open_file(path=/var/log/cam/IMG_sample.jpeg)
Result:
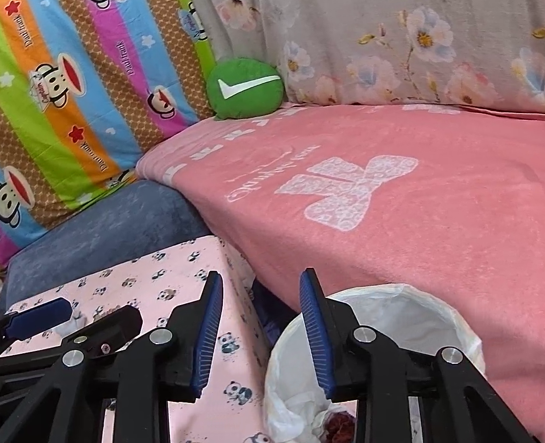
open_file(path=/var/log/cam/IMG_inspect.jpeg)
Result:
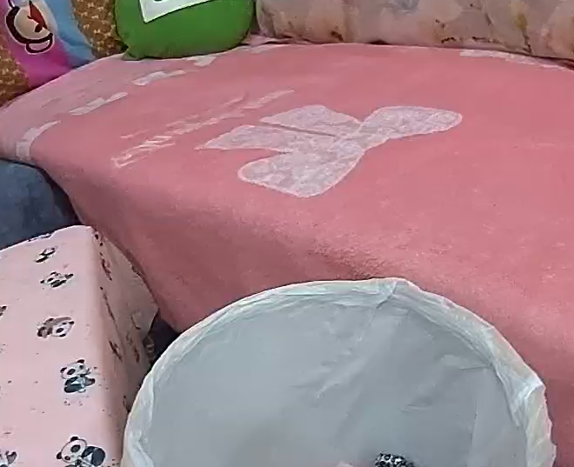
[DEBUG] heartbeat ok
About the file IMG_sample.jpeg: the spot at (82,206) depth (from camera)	99 cm
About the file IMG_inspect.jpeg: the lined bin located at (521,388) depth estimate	27 cm
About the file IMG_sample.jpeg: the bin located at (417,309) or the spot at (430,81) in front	the bin located at (417,309)
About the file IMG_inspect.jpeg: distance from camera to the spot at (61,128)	85 cm
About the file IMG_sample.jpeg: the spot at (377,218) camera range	44 cm
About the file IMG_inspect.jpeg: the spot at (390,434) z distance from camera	42 cm
